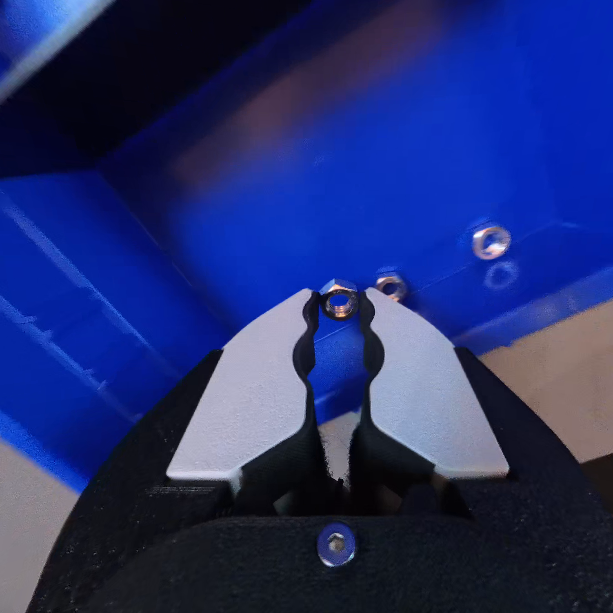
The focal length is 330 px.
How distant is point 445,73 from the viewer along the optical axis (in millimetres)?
134

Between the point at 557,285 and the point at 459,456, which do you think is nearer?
the point at 459,456

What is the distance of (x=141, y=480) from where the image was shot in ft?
0.214

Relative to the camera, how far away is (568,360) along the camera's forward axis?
0.186 m

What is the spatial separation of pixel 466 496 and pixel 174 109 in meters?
0.174

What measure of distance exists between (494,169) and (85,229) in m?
0.181

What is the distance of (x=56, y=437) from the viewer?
106 mm

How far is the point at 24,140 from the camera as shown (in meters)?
0.109

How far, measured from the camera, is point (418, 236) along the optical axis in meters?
0.163

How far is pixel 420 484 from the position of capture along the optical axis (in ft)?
0.190

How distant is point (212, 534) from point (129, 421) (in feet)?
0.293

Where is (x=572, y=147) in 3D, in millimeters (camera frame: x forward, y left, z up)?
(126, -109, 65)

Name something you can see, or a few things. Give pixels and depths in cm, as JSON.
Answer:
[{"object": "blue bin", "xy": [327, 136], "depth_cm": 14.9}, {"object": "steel nut", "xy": [339, 302], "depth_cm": 14.9}]

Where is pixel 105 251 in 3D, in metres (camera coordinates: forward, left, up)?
(0.149, 0.084, 0.023)

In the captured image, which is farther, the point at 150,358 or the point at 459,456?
the point at 150,358

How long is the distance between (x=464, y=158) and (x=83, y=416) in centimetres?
18.2

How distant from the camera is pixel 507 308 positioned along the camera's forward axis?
0.131m

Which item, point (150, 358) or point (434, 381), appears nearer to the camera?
point (434, 381)
